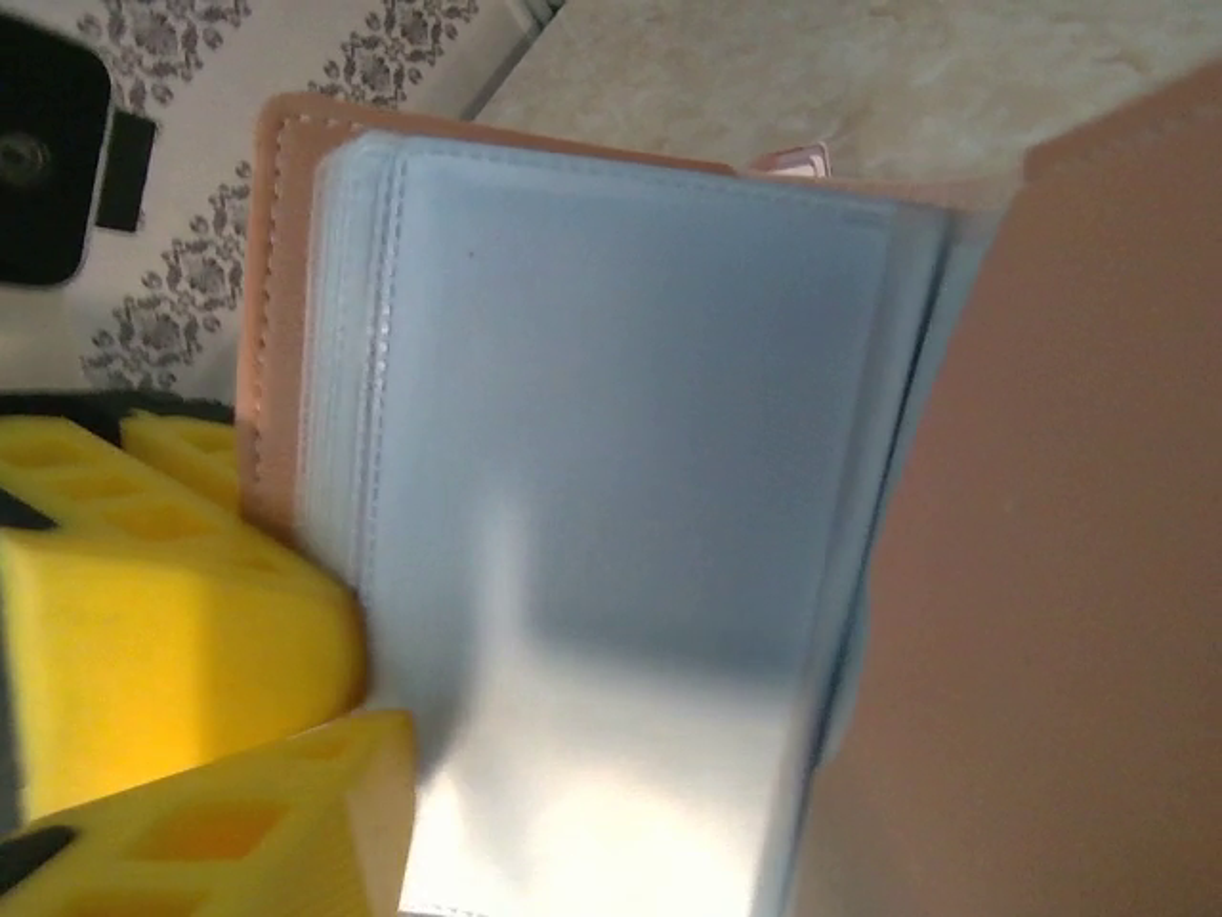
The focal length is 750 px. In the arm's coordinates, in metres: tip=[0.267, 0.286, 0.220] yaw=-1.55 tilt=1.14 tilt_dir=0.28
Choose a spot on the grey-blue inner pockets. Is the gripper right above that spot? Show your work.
Grey-blue inner pockets: at (611, 476)
Spot straight below the gripper: (616, 750)
Offset right in the picture ≈ 0.013 m
Offset up in the picture ≈ 0.021 m
Picture right, in the arm's axes = (cos(yaw), sin(yaw)) = (cos(-1.55), sin(-1.55)) = (0.021, -1.000)
Picture up, in the arm's axes = (-sin(yaw), cos(yaw)) = (1.000, 0.021)
Move = offset right * picture right + offset up * picture up = 0.013 * (0.021, -1.000) + 0.021 * (1.000, 0.021) = (0.021, -0.013) m
Target = tip + move = (0.267, 0.286) + (0.021, -0.013) = (0.288, 0.273) m
Distance to move = sqrt(0.021^2 + (-0.013)^2) = 0.025 m
Lined up (within 0.02 m)? 0.025 >= 0.02, so no
